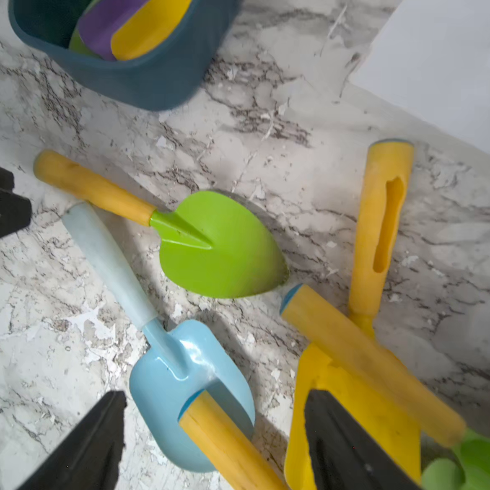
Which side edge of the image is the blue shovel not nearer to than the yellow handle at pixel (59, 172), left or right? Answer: left
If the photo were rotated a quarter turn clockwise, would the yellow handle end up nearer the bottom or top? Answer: top
